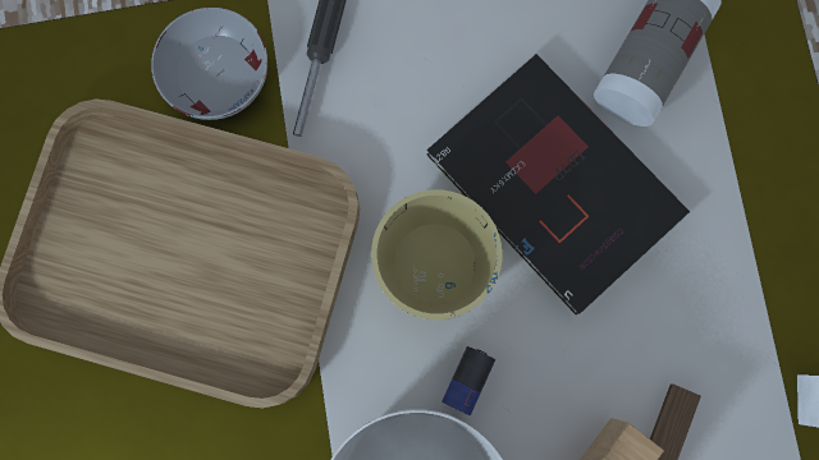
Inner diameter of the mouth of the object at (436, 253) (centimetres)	9.2cm
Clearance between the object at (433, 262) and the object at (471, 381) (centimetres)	3.0cm
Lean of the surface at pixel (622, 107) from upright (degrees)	0°
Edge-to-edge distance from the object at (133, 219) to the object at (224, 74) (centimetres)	0.5cm
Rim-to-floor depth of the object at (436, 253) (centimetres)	6.2cm
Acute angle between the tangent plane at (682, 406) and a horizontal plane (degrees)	0°
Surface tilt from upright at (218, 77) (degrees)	90°
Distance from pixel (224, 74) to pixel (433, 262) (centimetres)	24.7cm
